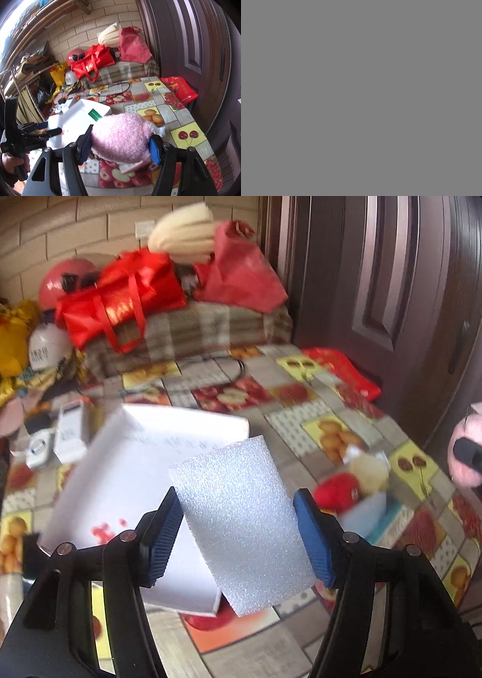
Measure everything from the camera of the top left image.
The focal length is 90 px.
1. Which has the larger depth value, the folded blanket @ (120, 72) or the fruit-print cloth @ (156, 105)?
My answer is the folded blanket.
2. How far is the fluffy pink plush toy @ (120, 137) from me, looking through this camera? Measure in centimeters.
Somewhere near 8.1 centimeters.
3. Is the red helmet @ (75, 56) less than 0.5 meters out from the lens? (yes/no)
no
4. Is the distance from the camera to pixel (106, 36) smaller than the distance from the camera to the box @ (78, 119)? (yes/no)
no
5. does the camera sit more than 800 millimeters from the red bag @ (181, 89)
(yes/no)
no
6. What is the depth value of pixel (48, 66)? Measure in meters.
0.778 meters from the camera.
